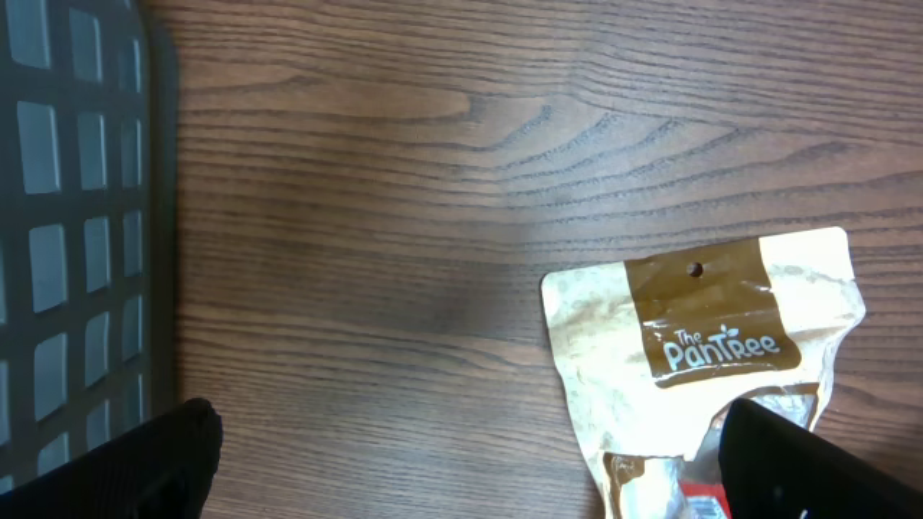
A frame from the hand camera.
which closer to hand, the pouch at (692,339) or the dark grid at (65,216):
the dark grid
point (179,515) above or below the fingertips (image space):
below
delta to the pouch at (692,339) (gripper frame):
right by 12.4 cm, down by 7.6 cm and forward by 13.6 cm
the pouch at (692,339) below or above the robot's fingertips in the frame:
above
